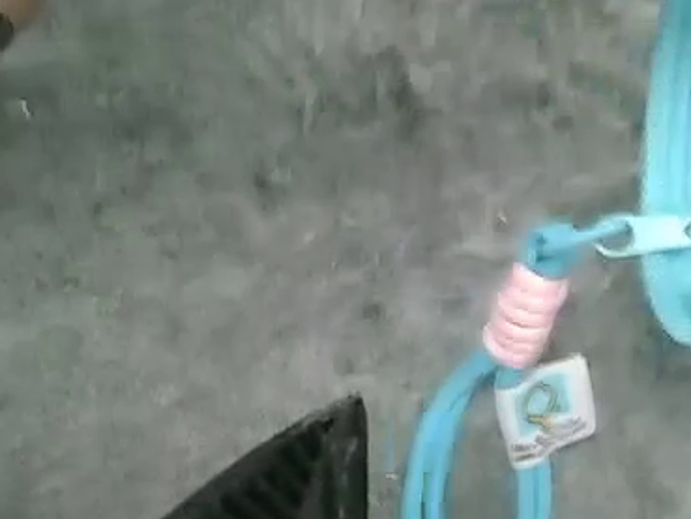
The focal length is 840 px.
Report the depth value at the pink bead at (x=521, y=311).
22.9 centimeters
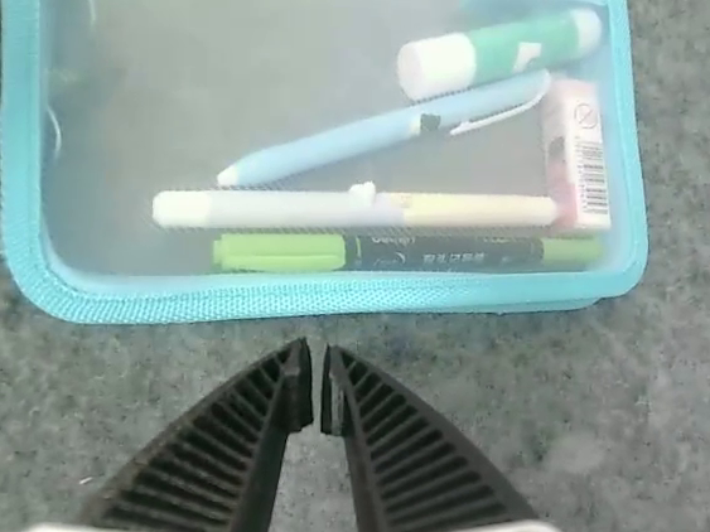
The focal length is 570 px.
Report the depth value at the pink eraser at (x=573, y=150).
22.3 centimeters
